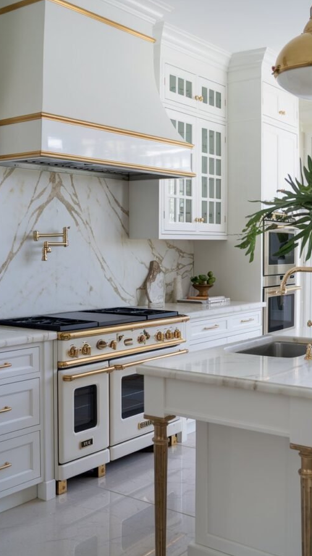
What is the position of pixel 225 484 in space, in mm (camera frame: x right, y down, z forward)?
(283, 839, 2519)

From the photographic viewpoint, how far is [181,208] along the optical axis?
190 inches

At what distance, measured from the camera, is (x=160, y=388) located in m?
2.36

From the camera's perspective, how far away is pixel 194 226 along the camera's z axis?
16.3 ft

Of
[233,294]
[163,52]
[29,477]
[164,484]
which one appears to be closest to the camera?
[164,484]

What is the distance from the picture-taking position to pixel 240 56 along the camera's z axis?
17.0 ft

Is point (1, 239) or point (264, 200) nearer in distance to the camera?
point (1, 239)

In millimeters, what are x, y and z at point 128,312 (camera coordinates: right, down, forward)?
(-187, 238, 4255)

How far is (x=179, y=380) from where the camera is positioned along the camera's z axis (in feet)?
7.62

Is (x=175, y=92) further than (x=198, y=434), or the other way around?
(x=175, y=92)

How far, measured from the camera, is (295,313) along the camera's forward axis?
5.86m

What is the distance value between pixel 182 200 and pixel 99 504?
8.00ft

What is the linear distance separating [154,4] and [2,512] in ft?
10.6

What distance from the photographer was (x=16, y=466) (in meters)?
3.20

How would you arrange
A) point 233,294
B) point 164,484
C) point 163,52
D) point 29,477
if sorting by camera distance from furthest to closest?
1. point 233,294
2. point 163,52
3. point 29,477
4. point 164,484

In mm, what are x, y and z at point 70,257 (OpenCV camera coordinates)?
(-590, -140, 4239)

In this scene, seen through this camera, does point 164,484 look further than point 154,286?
No

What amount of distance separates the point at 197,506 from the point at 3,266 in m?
1.90

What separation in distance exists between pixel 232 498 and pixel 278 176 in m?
3.58

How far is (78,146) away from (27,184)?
1.87 feet

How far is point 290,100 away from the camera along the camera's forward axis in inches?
223

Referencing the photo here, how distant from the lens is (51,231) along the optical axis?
4083 millimetres

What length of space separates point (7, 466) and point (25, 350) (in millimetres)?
588
